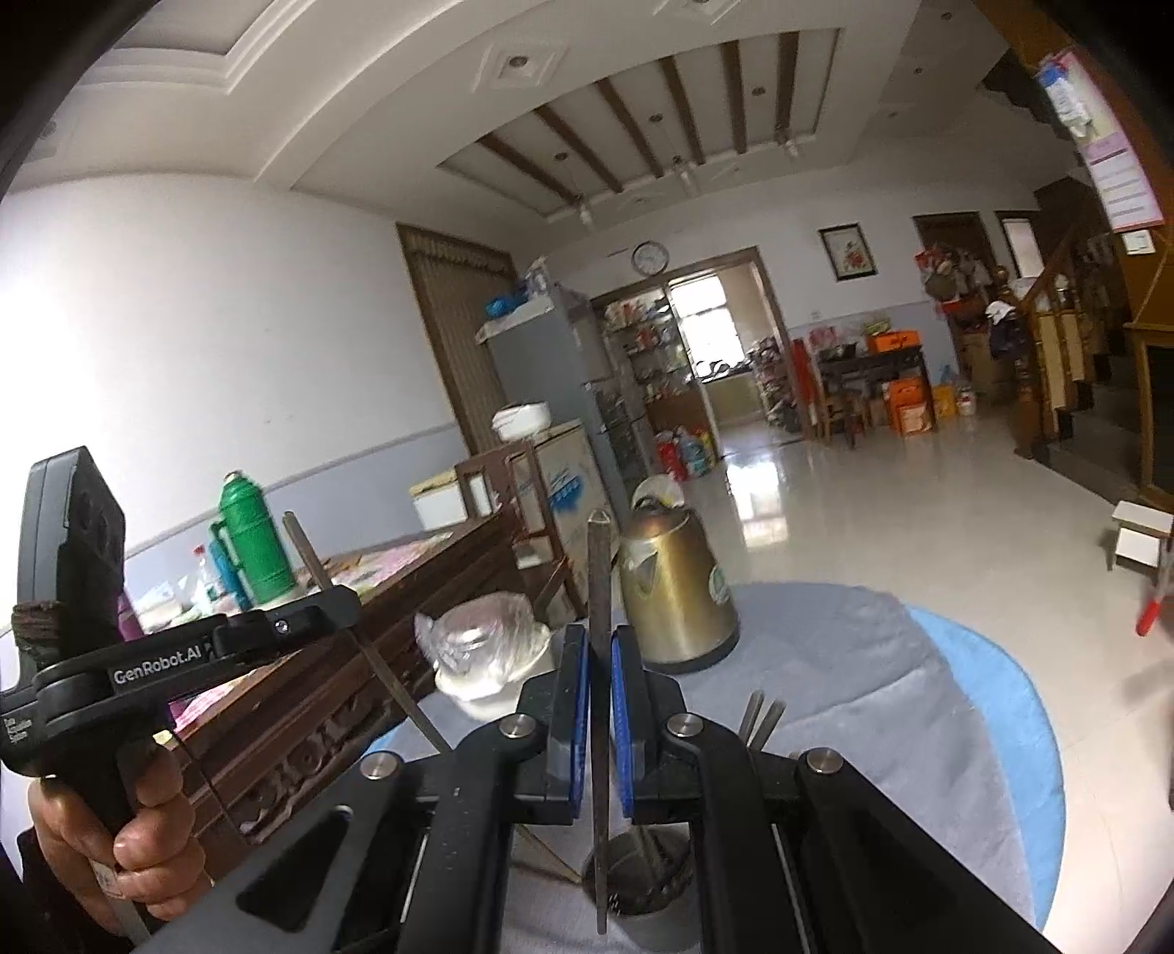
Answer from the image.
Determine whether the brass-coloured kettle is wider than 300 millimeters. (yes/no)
no
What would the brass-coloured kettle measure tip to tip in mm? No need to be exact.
227 millimeters
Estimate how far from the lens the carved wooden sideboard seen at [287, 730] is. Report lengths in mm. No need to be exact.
486 millimeters
